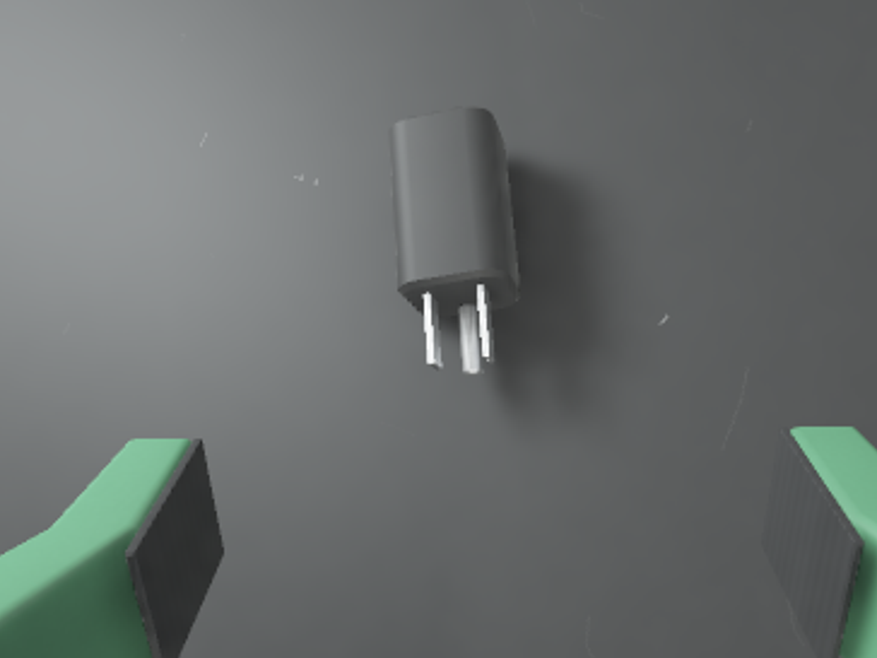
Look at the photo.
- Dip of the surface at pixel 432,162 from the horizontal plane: 0 deg
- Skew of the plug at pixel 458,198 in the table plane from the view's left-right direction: 86 deg
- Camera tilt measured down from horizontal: 67 deg
